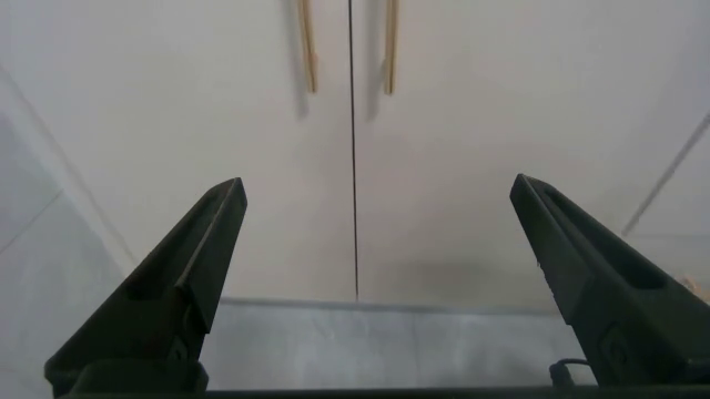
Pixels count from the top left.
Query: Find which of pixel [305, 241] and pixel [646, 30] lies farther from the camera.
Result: pixel [305, 241]
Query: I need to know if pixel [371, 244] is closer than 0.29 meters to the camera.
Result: no
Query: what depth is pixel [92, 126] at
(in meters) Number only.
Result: 0.420
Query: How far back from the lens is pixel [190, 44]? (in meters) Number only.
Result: 0.347
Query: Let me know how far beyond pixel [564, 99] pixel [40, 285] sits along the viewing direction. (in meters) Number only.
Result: 0.143
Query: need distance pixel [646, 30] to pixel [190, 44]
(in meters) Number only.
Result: 0.424
